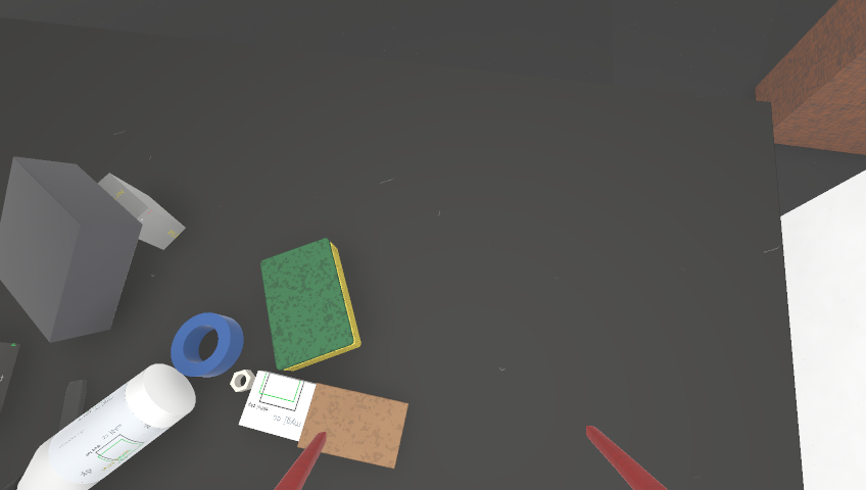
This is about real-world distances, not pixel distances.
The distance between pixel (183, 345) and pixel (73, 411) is 11.3 centimeters.
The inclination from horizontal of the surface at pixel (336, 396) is 11 degrees.
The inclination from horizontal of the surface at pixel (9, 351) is 90 degrees.
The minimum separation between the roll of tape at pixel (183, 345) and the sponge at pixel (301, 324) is 3.9 centimeters.
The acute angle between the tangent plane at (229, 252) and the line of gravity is 90 degrees.
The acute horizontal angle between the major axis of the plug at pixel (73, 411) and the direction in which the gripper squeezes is 79 degrees.
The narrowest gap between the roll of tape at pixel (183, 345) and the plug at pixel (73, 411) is 9.4 centimeters.
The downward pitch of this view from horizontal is 67 degrees.
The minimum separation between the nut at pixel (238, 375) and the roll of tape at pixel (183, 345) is 1.1 centimeters.
